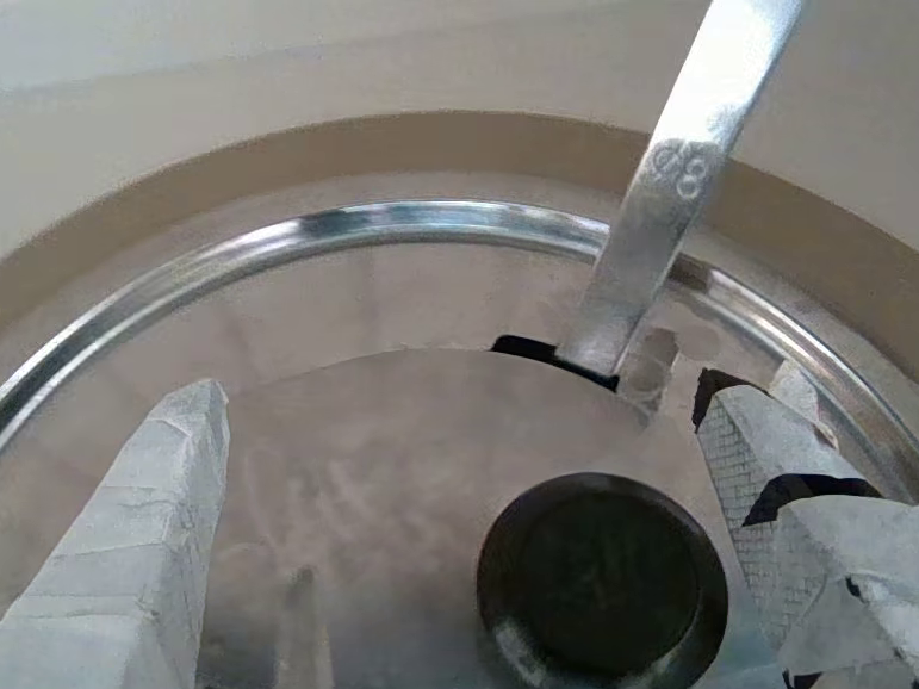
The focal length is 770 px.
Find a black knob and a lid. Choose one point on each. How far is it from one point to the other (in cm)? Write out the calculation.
Black knob: at (600, 594), depth ≈ 14.8 cm
Lid: at (376, 476), depth ≈ 17.8 cm
Offset across the image ≈ 4.9 cm
Depth offset = 17.8 - 14.8 = 3.0 cm
Straight-line distance = sqrt(offset across the image^2 + depth offset^2) = sqrt(4.9^2 + 3.0^2) = 5.7 cm
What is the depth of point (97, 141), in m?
0.236
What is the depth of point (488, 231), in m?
0.206
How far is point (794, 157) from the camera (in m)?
0.223
